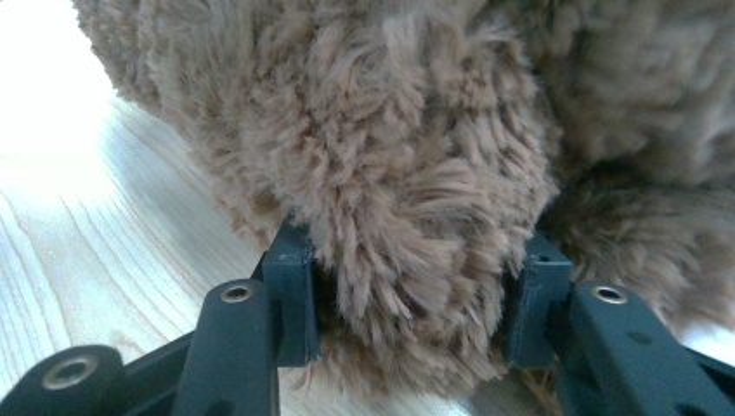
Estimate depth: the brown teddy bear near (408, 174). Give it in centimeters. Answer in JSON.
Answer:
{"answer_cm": 7.3}
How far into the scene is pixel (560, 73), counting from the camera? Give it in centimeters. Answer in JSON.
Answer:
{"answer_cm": 7.3}
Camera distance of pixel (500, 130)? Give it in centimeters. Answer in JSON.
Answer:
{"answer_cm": 7.1}
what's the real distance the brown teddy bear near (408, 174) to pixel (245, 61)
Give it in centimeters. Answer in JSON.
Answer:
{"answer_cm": 4.7}
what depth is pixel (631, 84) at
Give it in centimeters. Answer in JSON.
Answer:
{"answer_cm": 8.5}
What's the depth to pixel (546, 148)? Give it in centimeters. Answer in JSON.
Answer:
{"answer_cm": 7.5}
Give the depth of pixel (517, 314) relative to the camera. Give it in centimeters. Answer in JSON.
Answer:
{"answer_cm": 7.5}
